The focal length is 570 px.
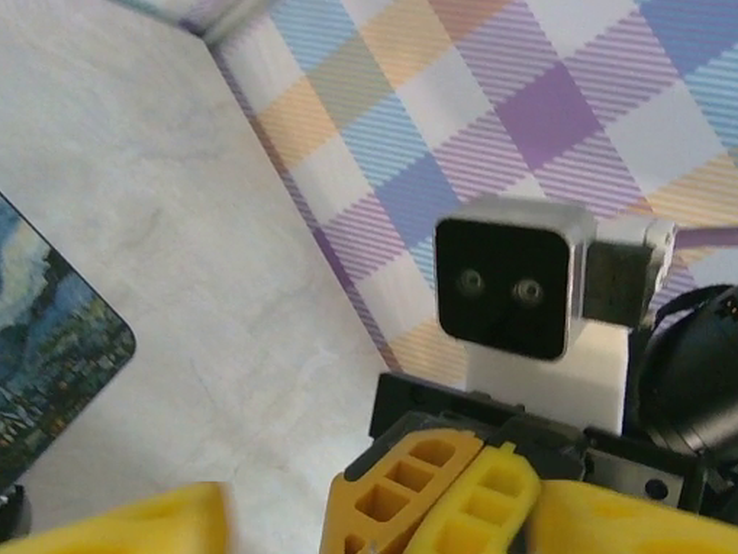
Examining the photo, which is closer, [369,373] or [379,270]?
[369,373]

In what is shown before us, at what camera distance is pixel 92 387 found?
0.251m

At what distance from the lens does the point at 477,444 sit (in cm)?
14.8

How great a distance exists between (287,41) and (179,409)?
1.747 feet

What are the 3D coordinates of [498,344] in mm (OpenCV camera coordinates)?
(38, 20, 168)

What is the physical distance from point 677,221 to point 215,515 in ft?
2.096

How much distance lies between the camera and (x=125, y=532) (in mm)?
71

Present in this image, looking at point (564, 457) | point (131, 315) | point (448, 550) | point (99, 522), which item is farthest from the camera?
point (131, 315)

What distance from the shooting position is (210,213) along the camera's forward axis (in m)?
0.539

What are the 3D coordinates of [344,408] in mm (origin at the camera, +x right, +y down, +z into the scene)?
(-24, 128, 553)

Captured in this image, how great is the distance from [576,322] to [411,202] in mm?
565

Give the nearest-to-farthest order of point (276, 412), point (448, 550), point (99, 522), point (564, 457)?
point (99, 522)
point (448, 550)
point (564, 457)
point (276, 412)

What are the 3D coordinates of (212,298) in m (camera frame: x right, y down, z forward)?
(-0.130, 0.018, 0.476)

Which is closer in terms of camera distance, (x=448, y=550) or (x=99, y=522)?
(x=99, y=522)

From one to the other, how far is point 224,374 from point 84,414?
4.86 inches

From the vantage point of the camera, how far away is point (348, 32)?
71.3 cm

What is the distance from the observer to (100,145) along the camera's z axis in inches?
18.05

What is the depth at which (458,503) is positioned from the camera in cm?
12.7

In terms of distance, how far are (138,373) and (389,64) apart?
1.612 feet

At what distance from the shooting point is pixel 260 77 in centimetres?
76.3

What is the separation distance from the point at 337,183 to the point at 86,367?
52.3 centimetres

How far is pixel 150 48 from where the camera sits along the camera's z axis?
1.978 feet

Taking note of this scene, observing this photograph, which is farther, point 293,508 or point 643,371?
point 293,508
